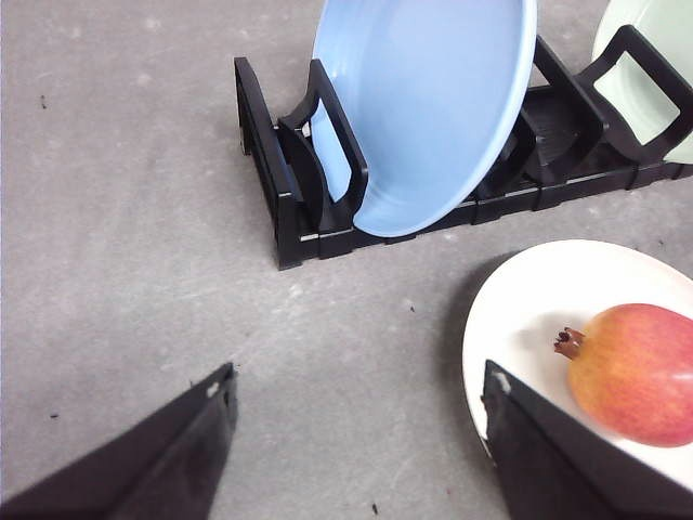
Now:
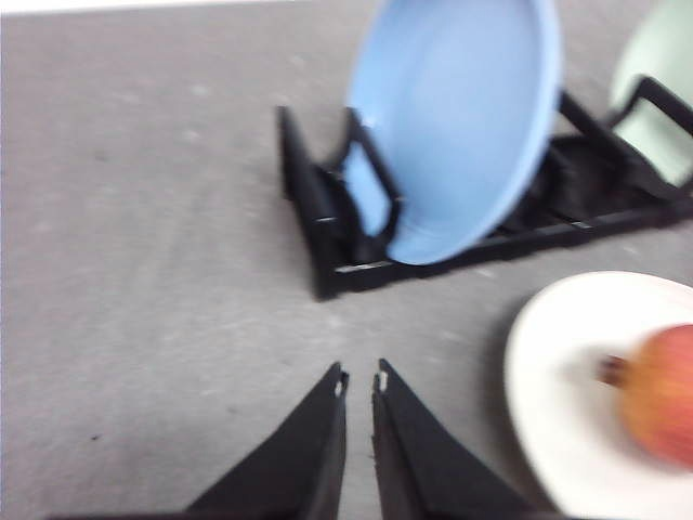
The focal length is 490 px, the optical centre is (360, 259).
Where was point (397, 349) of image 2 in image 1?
[359, 318]
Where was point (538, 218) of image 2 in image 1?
[507, 183]
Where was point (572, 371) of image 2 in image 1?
[530, 339]
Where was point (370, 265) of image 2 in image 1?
[335, 232]
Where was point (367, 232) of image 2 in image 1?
[332, 196]
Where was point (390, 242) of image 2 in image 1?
[356, 212]
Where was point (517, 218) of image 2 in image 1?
[485, 182]
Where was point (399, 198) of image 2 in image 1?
[363, 169]
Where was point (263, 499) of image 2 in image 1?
on the gripper
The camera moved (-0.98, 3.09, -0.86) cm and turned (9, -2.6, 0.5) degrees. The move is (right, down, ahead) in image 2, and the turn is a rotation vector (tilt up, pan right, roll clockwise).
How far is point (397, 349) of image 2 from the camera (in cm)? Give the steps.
In image 1: (359, 318)
Lens distortion: small
Corrected for the turn = (359, 318) rotated by (-9, 2.6, -0.5) degrees = (382, 398)
Parallax in y = 398 - 349 = 49 px
Pixels from centre = 398 - 259 = 139 px
Depth = (focal length * move down - pixels from centre * move ahead) / parallax = (490 * 3.09 - 139 * (-0.86)) / 49 = (1514.1 - (-119.54)) / 49 = 1633.64 / 49 = 33.3 cm
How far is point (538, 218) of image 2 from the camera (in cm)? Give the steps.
In image 1: (507, 183)
Lens distortion: small
Corrected for the turn = (507, 183) rotated by (-9, 2.6, -0.5) degrees = (529, 259)
Parallax in y = 259 - 218 = 41 px
Pixels from centre = 259 - 259 = 0 px
Depth = (focal length * move down - pixels from centre * move ahead) / parallax = (490 * 3.09 - 0 * (-0.86)) / 41 = (1514.1 - 0) / 41 = 1514.1 / 41 = 36.9 cm
